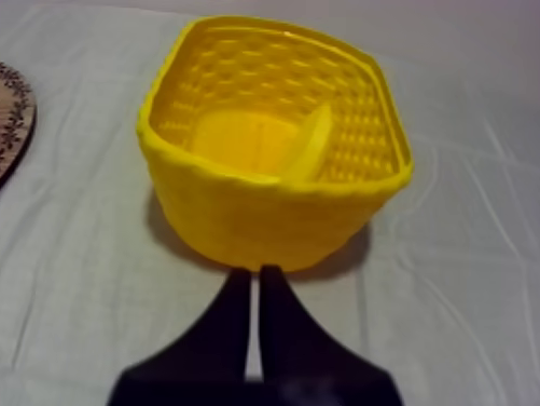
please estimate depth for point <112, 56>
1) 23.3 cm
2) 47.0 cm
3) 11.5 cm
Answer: 2) 47.0 cm
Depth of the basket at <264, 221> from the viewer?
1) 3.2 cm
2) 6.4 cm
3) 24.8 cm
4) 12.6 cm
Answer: 3) 24.8 cm
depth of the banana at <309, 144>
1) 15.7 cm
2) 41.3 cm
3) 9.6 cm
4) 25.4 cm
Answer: 2) 41.3 cm
